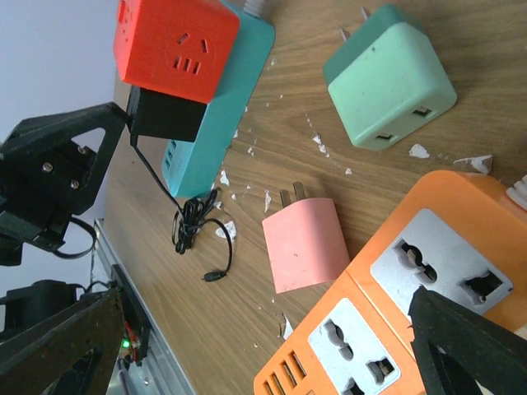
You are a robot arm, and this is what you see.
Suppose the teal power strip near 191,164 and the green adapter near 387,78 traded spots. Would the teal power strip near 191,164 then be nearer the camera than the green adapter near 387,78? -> yes
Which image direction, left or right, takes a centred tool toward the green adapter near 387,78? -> right
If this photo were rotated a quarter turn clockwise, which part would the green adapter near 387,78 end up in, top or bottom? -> bottom
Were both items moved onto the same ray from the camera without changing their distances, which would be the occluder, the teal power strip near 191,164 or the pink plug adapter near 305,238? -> the pink plug adapter
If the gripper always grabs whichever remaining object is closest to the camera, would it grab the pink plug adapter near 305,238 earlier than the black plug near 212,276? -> yes
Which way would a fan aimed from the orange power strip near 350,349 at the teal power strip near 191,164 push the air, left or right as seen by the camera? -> left
